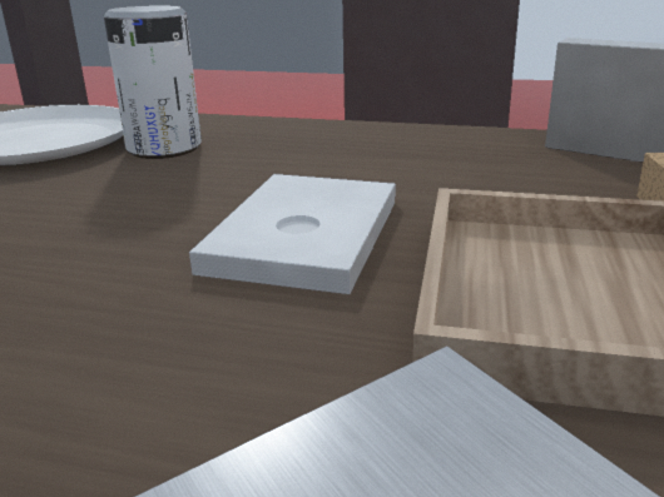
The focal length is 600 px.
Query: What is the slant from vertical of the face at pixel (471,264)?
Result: 90 deg
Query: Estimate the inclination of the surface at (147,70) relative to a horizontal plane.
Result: 90 deg
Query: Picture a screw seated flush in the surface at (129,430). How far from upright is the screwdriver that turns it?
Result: 0 deg
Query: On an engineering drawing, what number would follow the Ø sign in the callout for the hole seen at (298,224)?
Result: 0.026 metres
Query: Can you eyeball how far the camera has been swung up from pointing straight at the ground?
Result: 63 deg
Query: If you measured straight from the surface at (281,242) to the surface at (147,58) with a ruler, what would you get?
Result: 0.239 metres
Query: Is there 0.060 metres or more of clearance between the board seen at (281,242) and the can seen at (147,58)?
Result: yes
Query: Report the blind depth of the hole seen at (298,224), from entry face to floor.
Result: 0.004 metres
